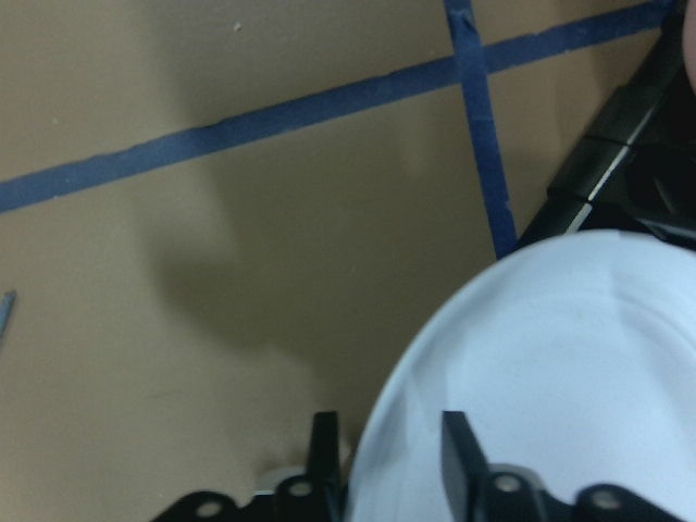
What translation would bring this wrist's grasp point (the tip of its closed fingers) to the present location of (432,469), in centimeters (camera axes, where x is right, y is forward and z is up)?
(1.4, 0.1, -0.8)

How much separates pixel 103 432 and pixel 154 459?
0.86 inches

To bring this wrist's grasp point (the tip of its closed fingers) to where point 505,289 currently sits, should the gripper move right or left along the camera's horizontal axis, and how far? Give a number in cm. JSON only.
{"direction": "right", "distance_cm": 3.7}

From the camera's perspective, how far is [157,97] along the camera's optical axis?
17.0 centimetres

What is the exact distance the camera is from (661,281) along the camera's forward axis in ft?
0.558

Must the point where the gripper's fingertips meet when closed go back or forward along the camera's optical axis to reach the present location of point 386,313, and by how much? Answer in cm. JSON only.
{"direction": "forward", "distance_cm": 3.5}

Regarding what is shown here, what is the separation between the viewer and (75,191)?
17.2cm

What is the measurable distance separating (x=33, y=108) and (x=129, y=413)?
0.112m

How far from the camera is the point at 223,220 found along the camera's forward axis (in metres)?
0.181

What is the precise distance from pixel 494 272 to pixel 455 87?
71mm

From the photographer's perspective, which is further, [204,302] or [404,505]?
[204,302]

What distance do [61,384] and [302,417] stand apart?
0.294ft

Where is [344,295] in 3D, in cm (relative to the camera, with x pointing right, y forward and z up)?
(-0.3, 19.2, -1.2)

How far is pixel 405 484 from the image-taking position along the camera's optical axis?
158mm

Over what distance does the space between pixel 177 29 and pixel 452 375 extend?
5.69 inches

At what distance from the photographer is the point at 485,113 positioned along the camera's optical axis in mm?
186

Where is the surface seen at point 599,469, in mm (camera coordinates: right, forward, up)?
(88, 179, -73)

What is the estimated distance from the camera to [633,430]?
0.180 meters

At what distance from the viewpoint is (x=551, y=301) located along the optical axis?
0.545 ft

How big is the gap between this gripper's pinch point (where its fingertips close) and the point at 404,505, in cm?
1.9

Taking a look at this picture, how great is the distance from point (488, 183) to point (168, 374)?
0.461 ft

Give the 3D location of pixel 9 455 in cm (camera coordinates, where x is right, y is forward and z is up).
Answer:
(-12.7, 18.6, -7.1)

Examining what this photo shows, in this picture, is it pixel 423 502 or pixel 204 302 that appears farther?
pixel 204 302

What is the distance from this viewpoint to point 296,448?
0.661ft
